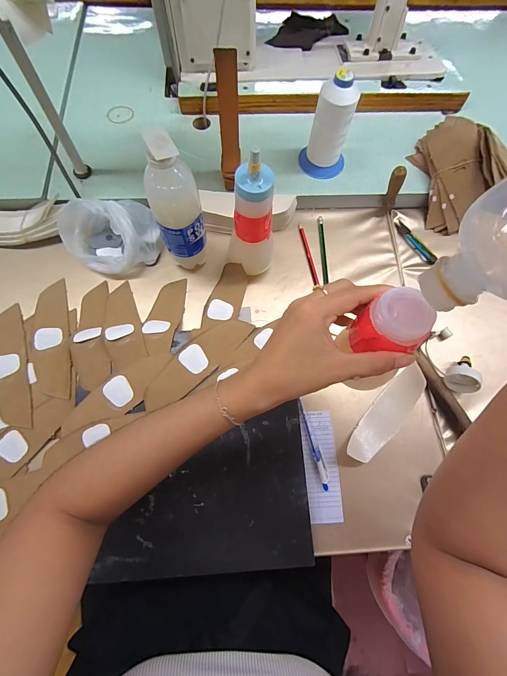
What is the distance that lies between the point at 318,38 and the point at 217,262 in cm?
55.6

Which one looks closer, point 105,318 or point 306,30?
point 105,318

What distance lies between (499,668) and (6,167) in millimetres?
1427

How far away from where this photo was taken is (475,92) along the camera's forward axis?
57.3 cm

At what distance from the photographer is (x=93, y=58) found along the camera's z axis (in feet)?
1.976

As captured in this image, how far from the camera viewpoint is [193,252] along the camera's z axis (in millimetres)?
451

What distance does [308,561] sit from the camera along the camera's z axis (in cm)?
35.6

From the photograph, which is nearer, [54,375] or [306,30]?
[54,375]

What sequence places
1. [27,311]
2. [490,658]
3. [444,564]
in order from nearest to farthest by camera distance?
1. [490,658]
2. [444,564]
3. [27,311]

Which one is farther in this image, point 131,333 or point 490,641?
point 131,333

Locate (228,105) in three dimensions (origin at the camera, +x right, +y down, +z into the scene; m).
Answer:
(-0.032, -0.294, 0.378)

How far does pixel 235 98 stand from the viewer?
1.227 ft

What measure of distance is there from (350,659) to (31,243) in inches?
55.94

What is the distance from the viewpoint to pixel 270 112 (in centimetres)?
58.0

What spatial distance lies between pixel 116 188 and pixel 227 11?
0.330m

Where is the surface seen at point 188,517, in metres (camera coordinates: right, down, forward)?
(-0.080, 0.220, 0.367)

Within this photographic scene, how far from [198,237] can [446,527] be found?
42.9 centimetres

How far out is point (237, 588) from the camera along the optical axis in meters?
0.395

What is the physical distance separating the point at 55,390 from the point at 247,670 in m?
0.384

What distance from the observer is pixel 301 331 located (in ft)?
0.760

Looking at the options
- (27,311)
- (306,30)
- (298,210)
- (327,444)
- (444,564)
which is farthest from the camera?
(306,30)

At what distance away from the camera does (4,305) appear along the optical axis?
46.4 cm

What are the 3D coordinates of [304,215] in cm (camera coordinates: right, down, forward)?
(9.1, -21.9, 53.3)
